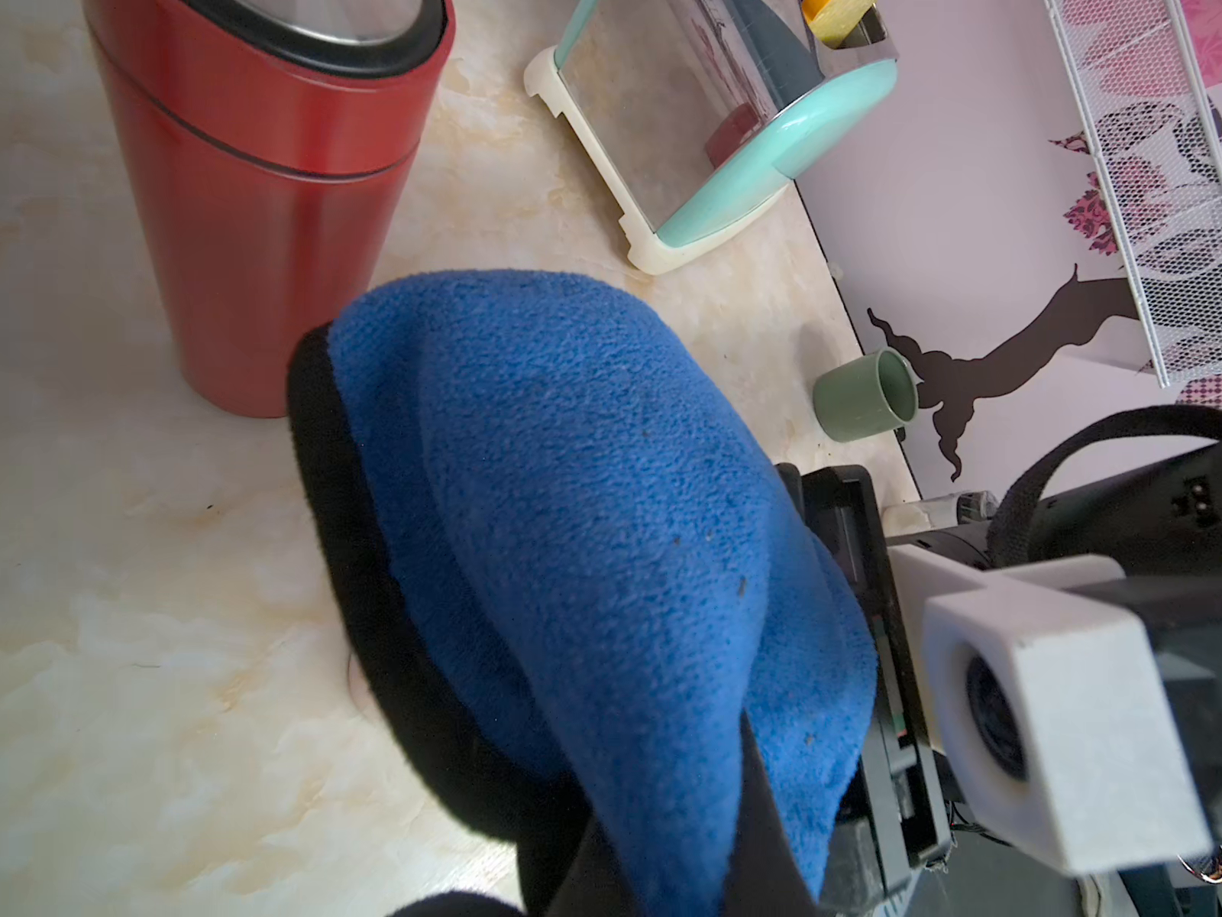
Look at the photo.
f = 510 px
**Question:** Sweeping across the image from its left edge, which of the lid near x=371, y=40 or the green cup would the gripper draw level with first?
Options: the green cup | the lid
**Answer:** the lid

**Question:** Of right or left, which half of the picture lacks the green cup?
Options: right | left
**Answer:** left

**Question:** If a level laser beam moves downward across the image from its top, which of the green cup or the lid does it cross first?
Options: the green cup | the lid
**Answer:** the lid

